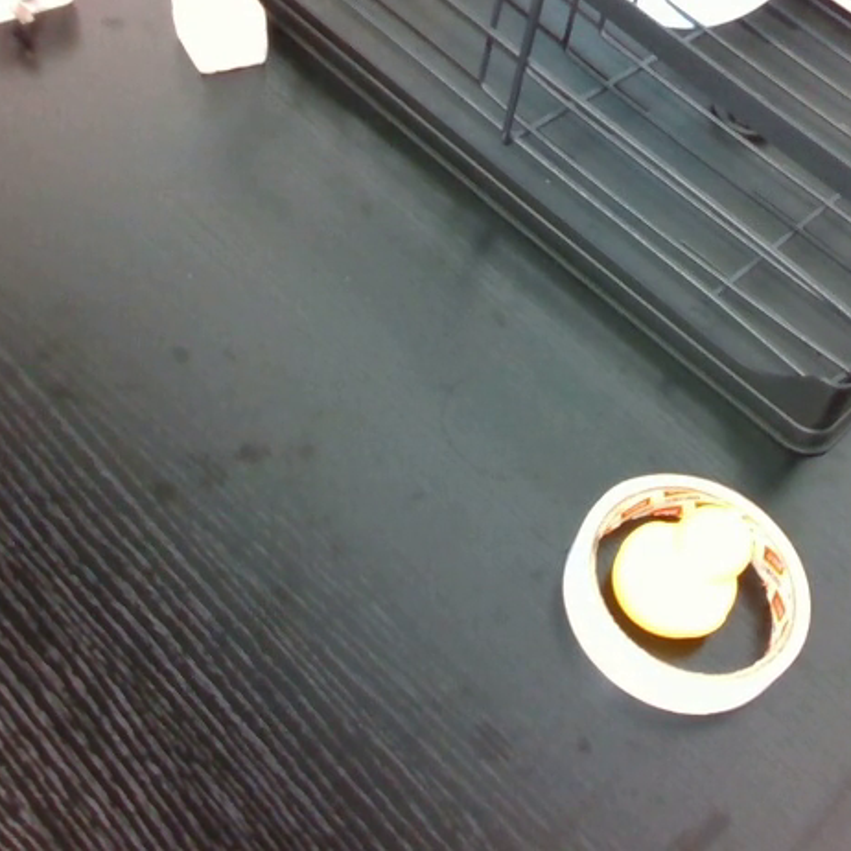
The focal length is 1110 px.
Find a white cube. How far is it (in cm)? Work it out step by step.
Pixel: (220, 23)
Endpoints: (176, 31), (267, 14)
Span in the image = sqrt((267 - 176)^2 + (31 - 14)^2) = 93 px
Physical span: about 4.4 cm
Distance from the camera = focal length * physical span / span in the image = 1110 * 4.4 / 93 = 52.5 cm
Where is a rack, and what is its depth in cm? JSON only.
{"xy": [726, 209], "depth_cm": 55.6}
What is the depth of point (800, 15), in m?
0.663
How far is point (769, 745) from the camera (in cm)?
40.6
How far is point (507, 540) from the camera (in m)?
0.432
